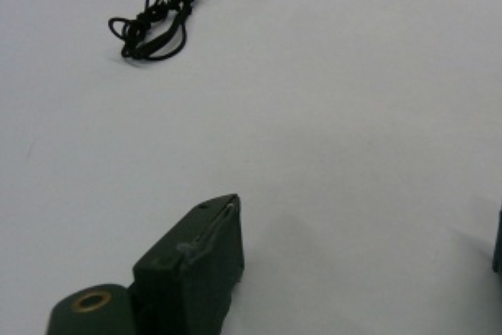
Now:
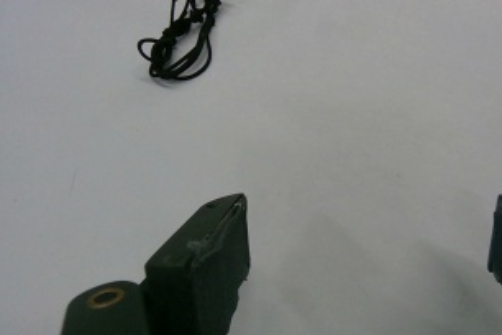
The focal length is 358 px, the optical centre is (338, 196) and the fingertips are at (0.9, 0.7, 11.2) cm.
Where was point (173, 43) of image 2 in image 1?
[147, 27]
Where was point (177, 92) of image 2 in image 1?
[149, 73]
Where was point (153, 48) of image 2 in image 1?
[125, 28]
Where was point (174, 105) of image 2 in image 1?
[144, 83]
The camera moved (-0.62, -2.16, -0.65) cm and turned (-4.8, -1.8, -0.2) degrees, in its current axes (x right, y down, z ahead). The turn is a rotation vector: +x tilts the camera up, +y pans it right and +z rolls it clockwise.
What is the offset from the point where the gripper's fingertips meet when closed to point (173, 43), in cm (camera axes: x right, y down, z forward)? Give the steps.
Match in image 1: (147, 27)
Lens distortion: small
With the camera's turn undone = (147, 27) rotated by (4.8, 1.8, 0.2) degrees = (154, -9)
Disparity in y = -9 - 43 = -52 px
Pixels from centre = -9 - 196 = -205 px
Depth = (focal length · move down - pixels from centre · move ahead) / disparity = (358 · (-2.16) - (-205) · (-0.65)) / (-52) = (-773.28 - 133.25) / (-52) = -906.53 / (-52) = 17.4 cm
Right of the camera = (x - centre x) · depth / focal length = (173 - 338) · 17.4 / 358 = -8.0 cm
Down from the camera = (y - centre y) · depth / focal length = (43 - 196) · 17.4 / 358 = -7.4 cm
From the fingertips = (right, down, depth) - fingertips = (-8.0, -7.4, 17.4) - (0.9, 0.7, 11.2) = (-8.9, -8.1, 6.2) cm
Between the fingers? no
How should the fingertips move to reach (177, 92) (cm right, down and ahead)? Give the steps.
Match in image 1: (149, 73)
Lens distortion: small
With the camera's turn undone = (149, 73) rotated by (4.8, 1.8, 0.2) degrees = (158, 40)
Disparity in y = 40 - 92 = -52 px
Pixels from centre = 40 - 196 = -156 px
Depth = (focal length · move down - pixels from centre · move ahead) / disparity = (358 · (-2.16) - (-156) · (-0.65)) / (-52) = (-773.28 - 101.4) / (-52) = -874.68 / (-52) = 16.8 cm
Right of the camera = (x - centre x) · depth / focal length = (177 - 338) · 16.8 / 358 = -7.6 cm
Down from the camera = (y - centre y) · depth / focal length = (92 - 196) · 16.8 / 358 = -4.9 cm
From the fingertips = (right, down, depth) - fingertips = (-7.6, -4.9, 16.8) - (0.9, 0.7, 11.2) = (-8.5, -5.6, 5.6) cm
Between the fingers? no
